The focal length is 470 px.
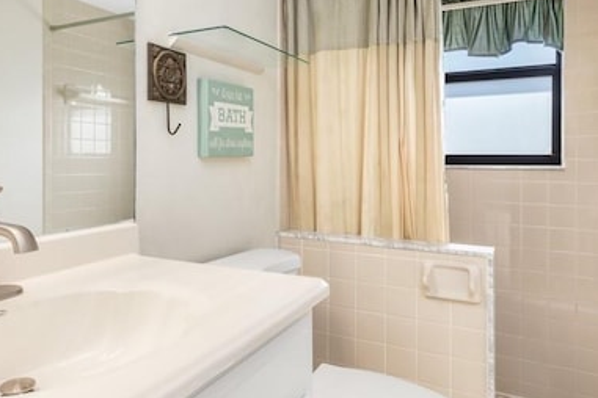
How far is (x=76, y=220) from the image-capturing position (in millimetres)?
1083

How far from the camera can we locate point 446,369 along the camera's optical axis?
177 cm

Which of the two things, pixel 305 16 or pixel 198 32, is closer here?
pixel 198 32

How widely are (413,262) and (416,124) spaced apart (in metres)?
0.51

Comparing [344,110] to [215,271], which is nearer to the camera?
[215,271]

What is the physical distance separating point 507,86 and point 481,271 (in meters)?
1.39

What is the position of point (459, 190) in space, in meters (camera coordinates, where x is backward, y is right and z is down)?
(-2.70, 0.86, -0.06)

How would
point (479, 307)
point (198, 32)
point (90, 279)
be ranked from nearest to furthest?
point (90, 279) → point (198, 32) → point (479, 307)

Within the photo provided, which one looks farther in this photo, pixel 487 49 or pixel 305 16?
pixel 487 49

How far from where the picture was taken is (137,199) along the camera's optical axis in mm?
1268

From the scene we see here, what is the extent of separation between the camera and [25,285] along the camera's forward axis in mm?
907

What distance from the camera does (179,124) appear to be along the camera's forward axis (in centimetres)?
142

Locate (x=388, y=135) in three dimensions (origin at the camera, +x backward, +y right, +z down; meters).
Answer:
(-1.88, 0.34, -0.25)

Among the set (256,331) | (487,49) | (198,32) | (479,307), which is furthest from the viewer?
(487,49)

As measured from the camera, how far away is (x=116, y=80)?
1.19 m

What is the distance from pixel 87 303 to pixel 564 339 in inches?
95.9

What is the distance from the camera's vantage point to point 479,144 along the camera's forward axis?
273 centimetres

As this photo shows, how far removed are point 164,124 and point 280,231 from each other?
83cm

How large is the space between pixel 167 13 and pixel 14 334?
963 millimetres

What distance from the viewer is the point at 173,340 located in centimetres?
68

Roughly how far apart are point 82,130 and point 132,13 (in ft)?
1.19

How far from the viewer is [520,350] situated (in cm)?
265

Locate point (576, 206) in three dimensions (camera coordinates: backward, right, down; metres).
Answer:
(-2.51, 1.34, 0.02)
